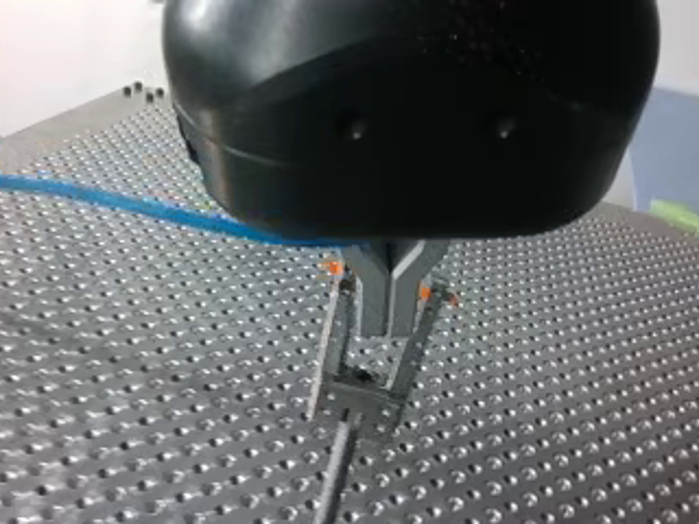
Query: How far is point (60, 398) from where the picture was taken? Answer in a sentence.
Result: The distance between the lens and point (60, 398) is 35.5 centimeters.
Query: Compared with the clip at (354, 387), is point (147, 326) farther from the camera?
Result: Yes.
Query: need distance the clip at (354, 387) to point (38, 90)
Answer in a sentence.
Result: Point (38, 90) lies at a distance from the clip at (354, 387) of about 147.7 centimeters.
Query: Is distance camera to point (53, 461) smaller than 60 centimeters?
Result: Yes.
